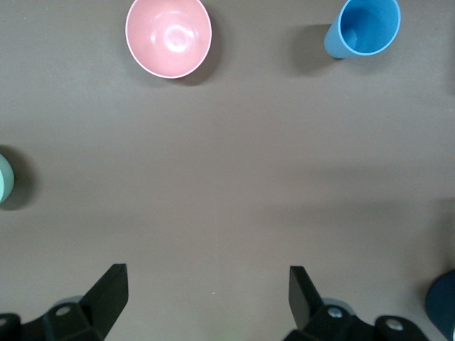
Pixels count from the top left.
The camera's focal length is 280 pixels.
pre-approach fingertip alignment for the bowl at (x=168, y=32) (millimetres; positive means right and down): [-90, -259]
forward distance from the gripper tips along the approach axis to the bowl at (x=168, y=32) (millimetres): 332
